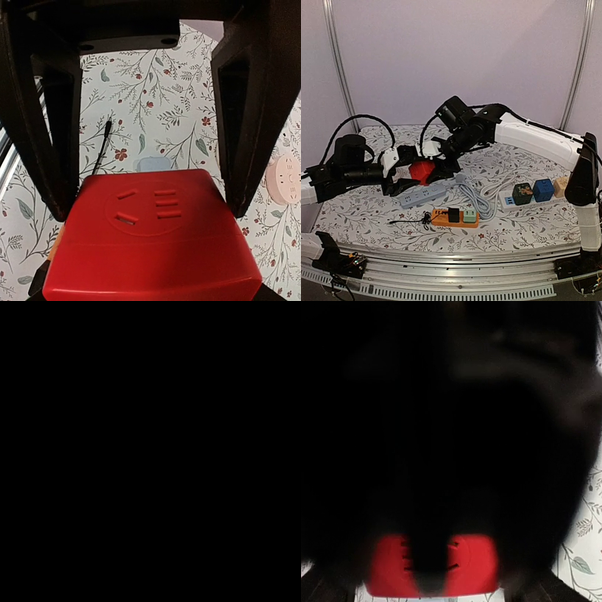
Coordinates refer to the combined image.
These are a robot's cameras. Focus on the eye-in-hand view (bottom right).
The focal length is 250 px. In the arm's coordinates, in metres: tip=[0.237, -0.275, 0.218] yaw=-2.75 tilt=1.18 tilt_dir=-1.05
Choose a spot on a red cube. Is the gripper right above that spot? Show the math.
Red cube: pixel (471, 569)
Spot straight below the gripper: (485, 584)
Offset right in the image ≈ 0.017 m (measured in the arm's xy plane; from this camera angle, the point appears left of the landing spot)
Offset up in the image ≈ -0.009 m (measured in the arm's xy plane; from this camera angle, the point appears above the landing spot)
Image right, in the arm's axes = (cos(yaw), sin(yaw)) = (cos(-2.75), sin(-2.75)) = (-0.924, -0.382)
Image up, in the arm's axes = (-sin(yaw), cos(yaw)) = (0.382, -0.924)
Move = offset right × image right + offset up × image up = 0.017 × (-0.924, -0.382) + (-0.009) × (0.382, -0.924) = (-0.019, 0.002) m
Goal = tip + move = (0.237, -0.275) + (-0.019, 0.002) = (0.218, -0.273) m
Distance to move = √((-0.019)² + 0.002²) = 0.019 m
Lined up (within 0.02 m)? 0.019 < 0.02, so yes
